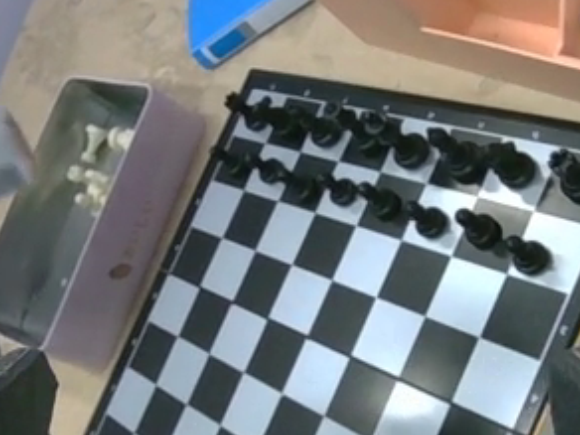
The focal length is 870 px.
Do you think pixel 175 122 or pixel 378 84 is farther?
pixel 175 122

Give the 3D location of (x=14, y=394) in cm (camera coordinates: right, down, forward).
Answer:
(-4.2, 2.7, 13.0)

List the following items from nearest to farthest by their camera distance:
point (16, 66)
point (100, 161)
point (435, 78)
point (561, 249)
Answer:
point (561, 249)
point (435, 78)
point (100, 161)
point (16, 66)

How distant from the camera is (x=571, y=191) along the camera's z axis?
1.245 ft

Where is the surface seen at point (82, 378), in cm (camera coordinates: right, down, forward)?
(-14.1, 11.0, 58.3)

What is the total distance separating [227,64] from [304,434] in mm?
285

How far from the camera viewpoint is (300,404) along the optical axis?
0.437 metres

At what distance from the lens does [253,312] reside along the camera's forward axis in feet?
1.580

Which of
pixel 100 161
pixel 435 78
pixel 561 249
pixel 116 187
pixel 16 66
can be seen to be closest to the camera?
pixel 561 249

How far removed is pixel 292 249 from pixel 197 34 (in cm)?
20.5

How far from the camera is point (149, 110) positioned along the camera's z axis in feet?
1.839

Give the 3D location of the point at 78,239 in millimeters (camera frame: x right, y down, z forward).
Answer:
(-155, 17, 639)

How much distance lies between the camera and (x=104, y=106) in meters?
0.639

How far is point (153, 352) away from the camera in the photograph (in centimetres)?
52.3

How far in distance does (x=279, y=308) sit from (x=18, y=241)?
256 mm

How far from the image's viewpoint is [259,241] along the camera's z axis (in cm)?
49.9

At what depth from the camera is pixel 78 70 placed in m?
0.740

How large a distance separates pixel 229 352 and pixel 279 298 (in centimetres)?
4.3

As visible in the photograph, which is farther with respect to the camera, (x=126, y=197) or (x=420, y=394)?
(x=126, y=197)

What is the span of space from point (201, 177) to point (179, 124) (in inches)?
1.79

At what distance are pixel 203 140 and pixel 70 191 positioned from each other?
0.124 meters

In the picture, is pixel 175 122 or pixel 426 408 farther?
pixel 175 122

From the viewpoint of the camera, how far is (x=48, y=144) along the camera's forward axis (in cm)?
64.3
